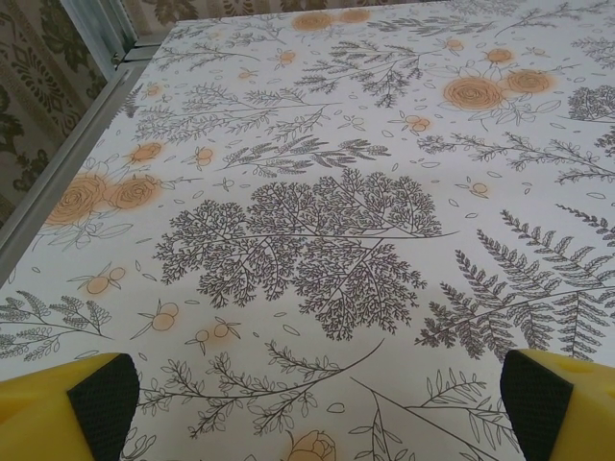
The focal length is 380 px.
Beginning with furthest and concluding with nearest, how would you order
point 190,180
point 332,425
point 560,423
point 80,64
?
point 80,64
point 190,180
point 332,425
point 560,423

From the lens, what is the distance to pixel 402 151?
0.237 metres

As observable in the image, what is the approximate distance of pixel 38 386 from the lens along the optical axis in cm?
7.3

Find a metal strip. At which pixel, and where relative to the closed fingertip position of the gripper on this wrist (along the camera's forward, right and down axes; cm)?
(58, 182), offset (17.6, -18.6, -6.9)

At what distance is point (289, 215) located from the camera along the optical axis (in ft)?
0.704

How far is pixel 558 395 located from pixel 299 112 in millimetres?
240

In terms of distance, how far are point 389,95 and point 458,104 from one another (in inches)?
1.92

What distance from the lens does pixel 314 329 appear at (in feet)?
0.562

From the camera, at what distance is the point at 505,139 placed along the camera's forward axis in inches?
9.16

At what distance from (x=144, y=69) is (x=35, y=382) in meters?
0.371

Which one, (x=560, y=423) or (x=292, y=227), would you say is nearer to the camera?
(x=560, y=423)

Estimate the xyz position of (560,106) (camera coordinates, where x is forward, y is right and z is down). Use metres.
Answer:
(0.246, 0.166, -0.083)

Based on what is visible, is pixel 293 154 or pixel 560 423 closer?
pixel 560 423

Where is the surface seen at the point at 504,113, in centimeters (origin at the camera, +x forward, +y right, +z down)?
(24.7, 12.9, -7.8)

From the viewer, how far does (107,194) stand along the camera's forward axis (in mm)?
242

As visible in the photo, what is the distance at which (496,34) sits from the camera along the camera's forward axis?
310mm

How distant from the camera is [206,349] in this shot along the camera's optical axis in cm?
17.1

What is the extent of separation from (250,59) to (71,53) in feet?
0.648
